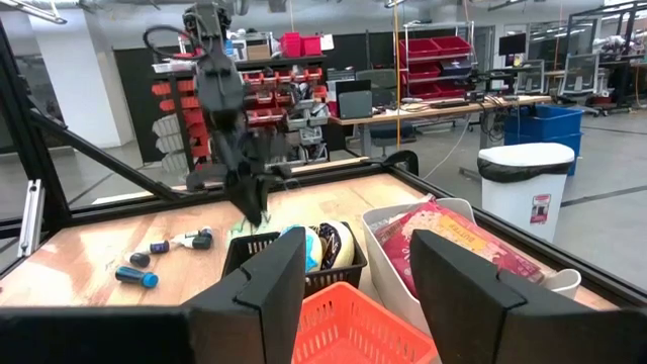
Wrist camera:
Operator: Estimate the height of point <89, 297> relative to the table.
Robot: Its height is 0.000m.
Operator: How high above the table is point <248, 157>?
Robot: Its height is 0.130m.
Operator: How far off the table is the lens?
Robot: The camera is at 0.226m.
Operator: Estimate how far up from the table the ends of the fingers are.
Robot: I'd estimate 0.175m.
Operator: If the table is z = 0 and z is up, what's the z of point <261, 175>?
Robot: Its height is 0.098m.
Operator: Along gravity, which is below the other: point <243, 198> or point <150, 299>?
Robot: Point <150, 299> is lower.
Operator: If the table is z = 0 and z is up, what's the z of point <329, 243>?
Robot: Its height is 0.055m.
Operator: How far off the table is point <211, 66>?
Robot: It's 0.260m up.
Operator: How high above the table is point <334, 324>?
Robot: It's 0.017m up.
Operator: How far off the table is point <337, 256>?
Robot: Its height is 0.046m.
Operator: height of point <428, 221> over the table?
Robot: It's 0.068m up.
